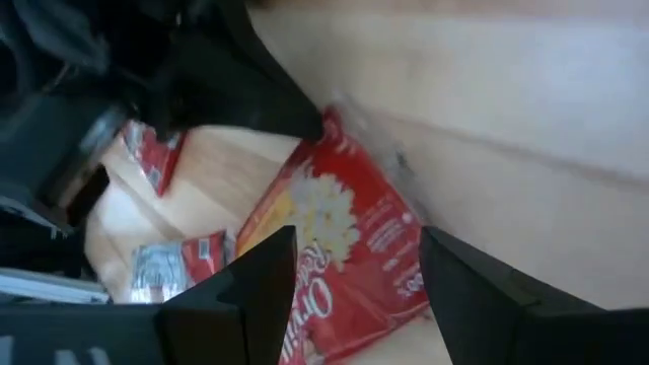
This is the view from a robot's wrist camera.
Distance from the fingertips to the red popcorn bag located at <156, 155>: 28.5 cm.
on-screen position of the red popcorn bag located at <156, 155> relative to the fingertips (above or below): Above.
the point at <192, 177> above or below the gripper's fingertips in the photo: Above.
